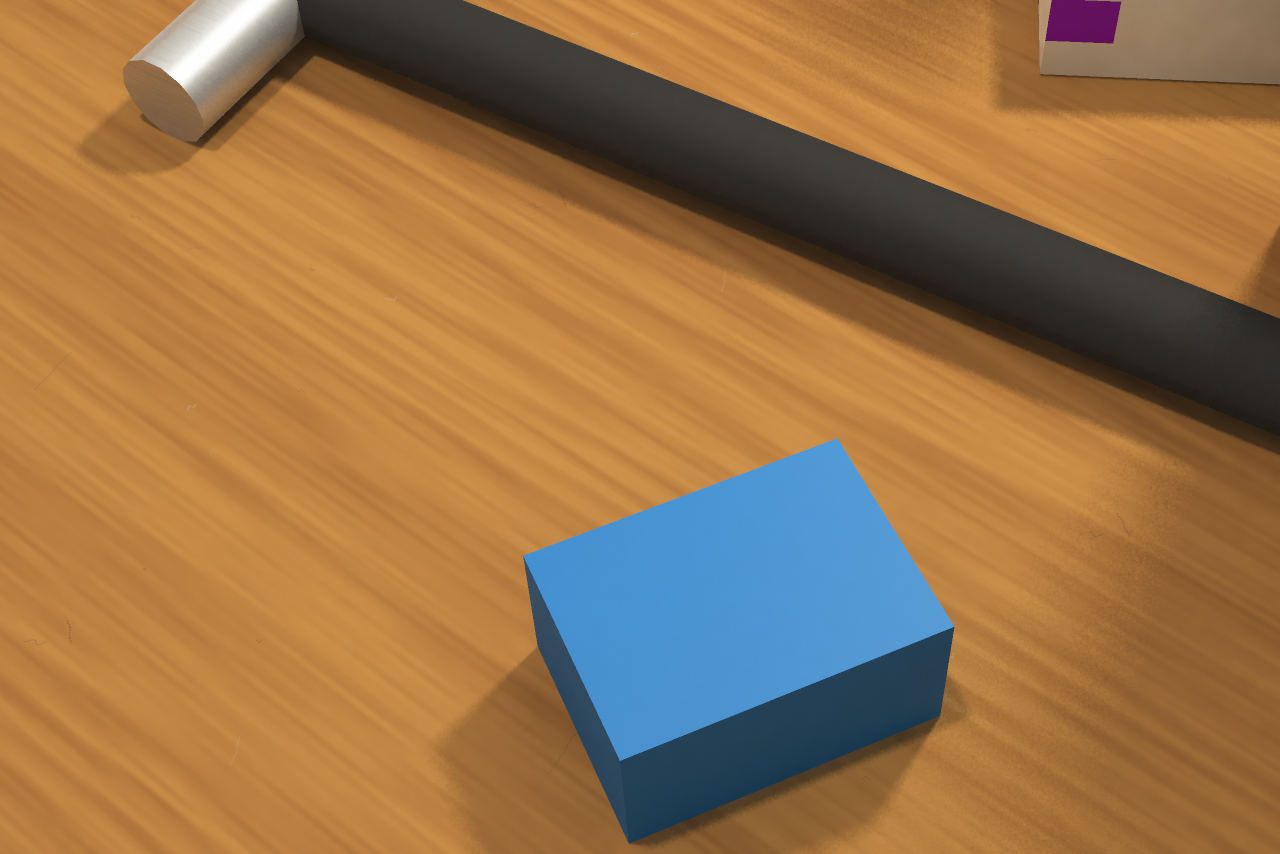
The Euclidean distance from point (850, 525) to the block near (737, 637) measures four centimetres.
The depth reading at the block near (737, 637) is thirty-nine centimetres.
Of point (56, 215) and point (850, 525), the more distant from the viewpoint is point (56, 215).
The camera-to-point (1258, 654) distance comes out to forty-two centimetres.
